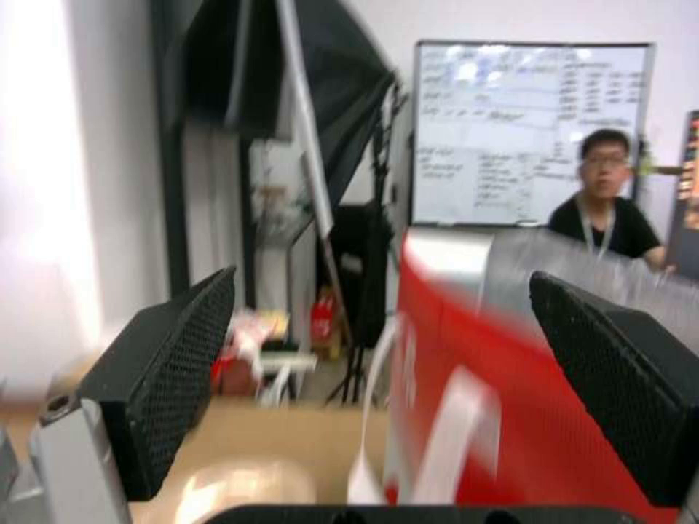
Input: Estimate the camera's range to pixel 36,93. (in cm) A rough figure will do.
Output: 62
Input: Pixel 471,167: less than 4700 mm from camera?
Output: Yes
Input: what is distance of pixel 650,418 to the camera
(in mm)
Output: 74
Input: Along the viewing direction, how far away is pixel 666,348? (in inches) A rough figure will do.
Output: 3
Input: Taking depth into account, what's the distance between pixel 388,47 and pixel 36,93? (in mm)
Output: 1918
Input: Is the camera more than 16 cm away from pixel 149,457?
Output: No
